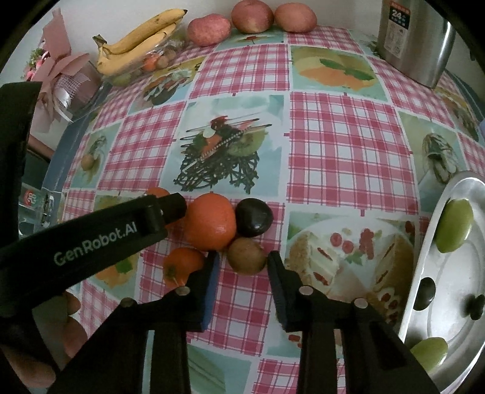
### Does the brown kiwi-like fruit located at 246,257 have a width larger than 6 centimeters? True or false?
false

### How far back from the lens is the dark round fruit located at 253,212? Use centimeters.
about 12.2 centimeters

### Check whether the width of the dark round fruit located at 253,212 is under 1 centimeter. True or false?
false

